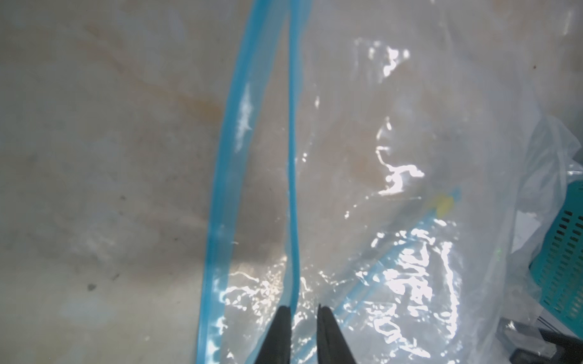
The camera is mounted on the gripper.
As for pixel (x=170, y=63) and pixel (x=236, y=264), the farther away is pixel (x=236, y=264).
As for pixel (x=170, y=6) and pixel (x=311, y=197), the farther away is pixel (x=311, y=197).
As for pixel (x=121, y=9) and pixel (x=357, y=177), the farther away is pixel (x=357, y=177).
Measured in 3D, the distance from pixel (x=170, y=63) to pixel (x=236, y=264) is 0.080 meters.
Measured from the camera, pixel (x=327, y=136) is 0.099 meters away.
